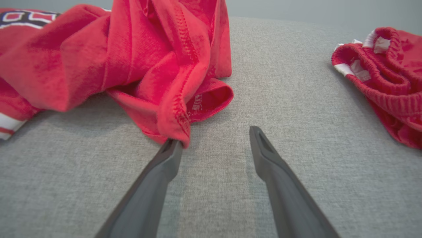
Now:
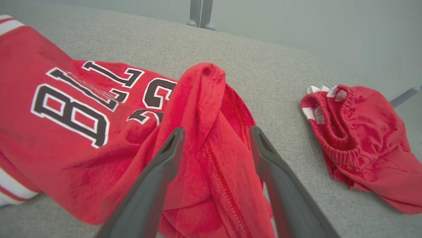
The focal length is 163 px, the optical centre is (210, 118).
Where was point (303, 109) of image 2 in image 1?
[336, 66]
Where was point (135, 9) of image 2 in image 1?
hidden
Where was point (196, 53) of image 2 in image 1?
hidden
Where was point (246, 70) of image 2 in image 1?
[256, 38]
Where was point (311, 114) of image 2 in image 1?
[348, 70]
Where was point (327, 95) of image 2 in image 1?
[364, 45]
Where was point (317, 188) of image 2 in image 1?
[381, 156]
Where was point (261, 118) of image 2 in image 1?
[284, 80]
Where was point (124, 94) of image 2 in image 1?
hidden
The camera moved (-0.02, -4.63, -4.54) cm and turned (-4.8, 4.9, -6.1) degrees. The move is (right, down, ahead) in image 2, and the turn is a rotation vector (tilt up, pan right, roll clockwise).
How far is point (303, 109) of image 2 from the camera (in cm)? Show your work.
Match in image 1: (336, 66)
Lens distortion: small
With the camera's turn undone = (336, 66) rotated by (4.8, -4.9, 6.1) degrees = (323, 67)
Disparity in y = 67 - 109 = -42 px
Pixels from centre = 67 - 118 = -51 px
Depth = (focal length × move down - pixels from centre × move ahead) / disparity = (163 × (-4.63) - (-51) × (-4.54)) / (-42) = (-754.69 - 231.54) / (-42) = -986.23 / (-42) = 23.5 cm
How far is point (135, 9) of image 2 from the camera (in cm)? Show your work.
Match in image 1: hidden, so can't triangulate
Depth ≈ 57.3 cm
